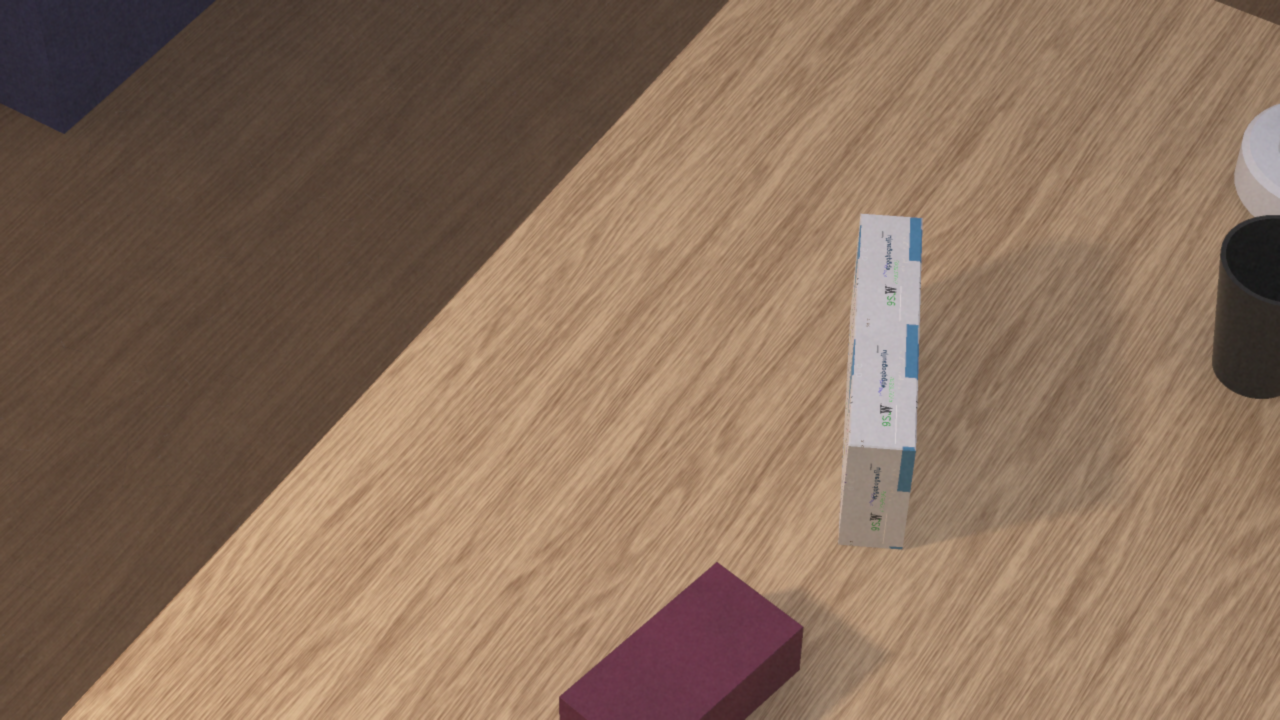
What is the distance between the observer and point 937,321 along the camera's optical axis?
1.559 m

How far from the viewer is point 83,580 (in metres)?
2.325

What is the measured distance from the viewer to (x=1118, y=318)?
1561mm

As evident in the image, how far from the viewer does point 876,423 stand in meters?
1.390

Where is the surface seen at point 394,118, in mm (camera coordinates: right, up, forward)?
(-260, 255, 2729)

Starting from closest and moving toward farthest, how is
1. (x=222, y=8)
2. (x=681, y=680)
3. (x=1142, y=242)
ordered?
1. (x=681, y=680)
2. (x=1142, y=242)
3. (x=222, y=8)

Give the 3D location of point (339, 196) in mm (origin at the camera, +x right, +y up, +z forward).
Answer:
(-309, 168, 2651)

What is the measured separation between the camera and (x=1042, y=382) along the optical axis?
5.009 ft

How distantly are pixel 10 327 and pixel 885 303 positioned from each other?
4.321ft

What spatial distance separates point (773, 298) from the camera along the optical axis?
157.0cm

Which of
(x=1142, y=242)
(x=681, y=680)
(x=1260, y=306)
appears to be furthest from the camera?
(x=1142, y=242)

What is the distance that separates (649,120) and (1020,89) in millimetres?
246

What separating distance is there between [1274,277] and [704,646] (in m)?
0.427

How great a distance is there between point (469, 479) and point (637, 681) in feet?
0.642

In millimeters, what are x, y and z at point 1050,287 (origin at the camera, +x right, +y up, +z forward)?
(251, 44, 1578)

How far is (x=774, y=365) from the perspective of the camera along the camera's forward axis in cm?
153.4

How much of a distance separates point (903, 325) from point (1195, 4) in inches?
17.74

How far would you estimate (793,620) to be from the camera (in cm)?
136.1

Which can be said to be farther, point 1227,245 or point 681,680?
point 1227,245

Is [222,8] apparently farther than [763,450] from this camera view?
Yes

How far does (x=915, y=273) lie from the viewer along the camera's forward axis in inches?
57.62

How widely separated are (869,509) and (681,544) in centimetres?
10.8
